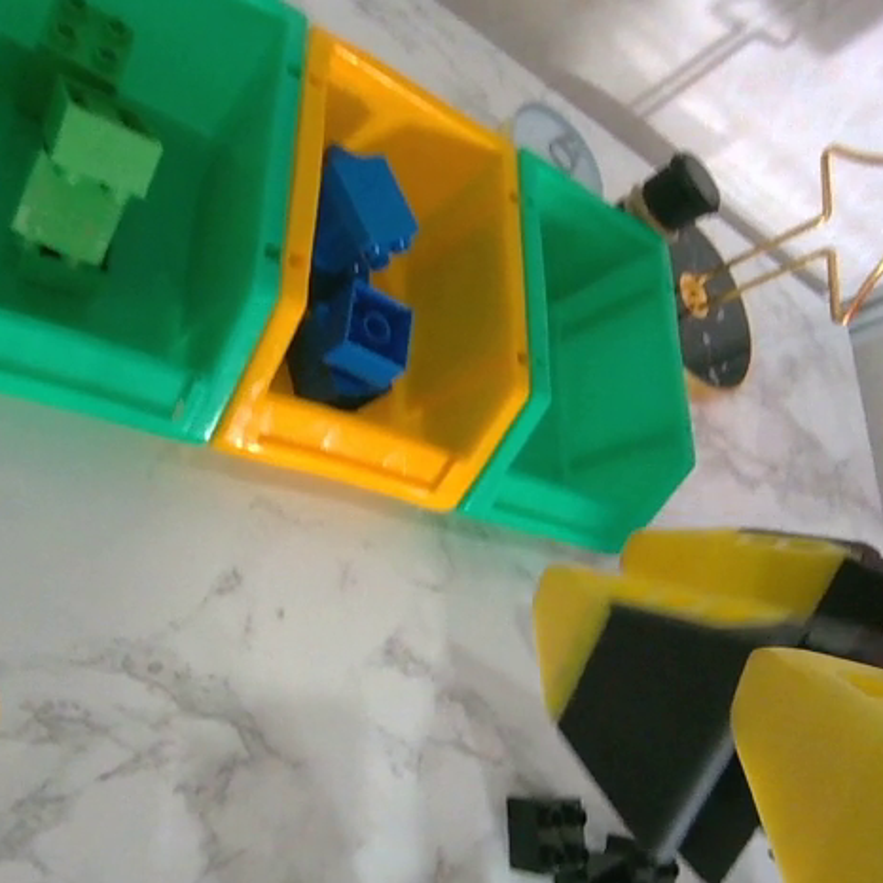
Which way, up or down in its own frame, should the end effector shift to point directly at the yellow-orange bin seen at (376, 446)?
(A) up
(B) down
(B) down
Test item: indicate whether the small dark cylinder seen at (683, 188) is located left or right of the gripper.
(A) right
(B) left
(A) right
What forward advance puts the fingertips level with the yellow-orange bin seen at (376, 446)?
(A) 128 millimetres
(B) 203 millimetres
(B) 203 millimetres
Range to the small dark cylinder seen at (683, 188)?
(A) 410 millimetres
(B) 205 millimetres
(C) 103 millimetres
(A) 410 millimetres
